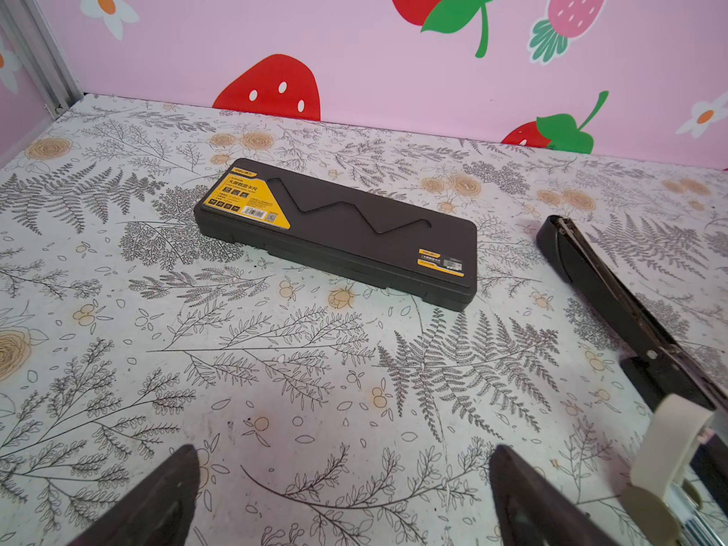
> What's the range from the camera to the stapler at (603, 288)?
0.27m
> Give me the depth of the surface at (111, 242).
0.25m
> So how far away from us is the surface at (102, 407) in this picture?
0.18m
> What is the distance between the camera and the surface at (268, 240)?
0.26m
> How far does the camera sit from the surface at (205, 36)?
0.39m
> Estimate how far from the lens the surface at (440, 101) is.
0.46m
